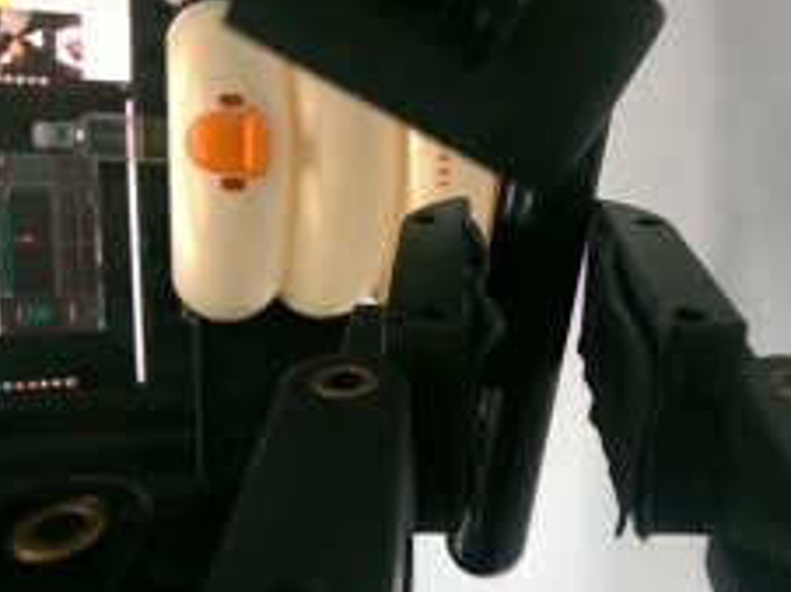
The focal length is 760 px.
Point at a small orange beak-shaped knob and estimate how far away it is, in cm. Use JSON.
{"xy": [232, 131], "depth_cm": 20.5}
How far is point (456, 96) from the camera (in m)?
0.074
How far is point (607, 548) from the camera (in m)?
0.195
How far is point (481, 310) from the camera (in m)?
0.089
